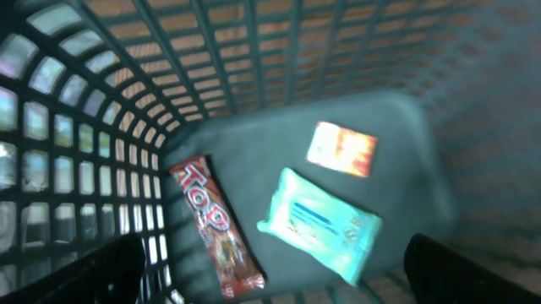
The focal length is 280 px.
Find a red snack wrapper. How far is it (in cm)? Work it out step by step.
Position in the image: (239, 274)
Opposite edges: (200, 234), (232, 220)
Apparent size = √((232 - 200)² + (234 - 220)²) = 35 px
Physical size ≈ 4.1 cm
Distance from the camera = focal length · physical size / apparent size = 280 · 4.1 / 35 = 32.8 cm
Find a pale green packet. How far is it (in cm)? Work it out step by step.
Position in the image: (314, 220)
Opposite edges: (272, 200), (369, 253)
Apparent size = √((369 - 272)² + (253 - 200)²) = 111 px
Physical size ≈ 13.0 cm
Distance from the camera = focal length · physical size / apparent size = 280 · 13.0 / 111 = 32.8 cm
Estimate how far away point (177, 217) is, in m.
0.341
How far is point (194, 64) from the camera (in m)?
0.245
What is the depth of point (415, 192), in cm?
35.2
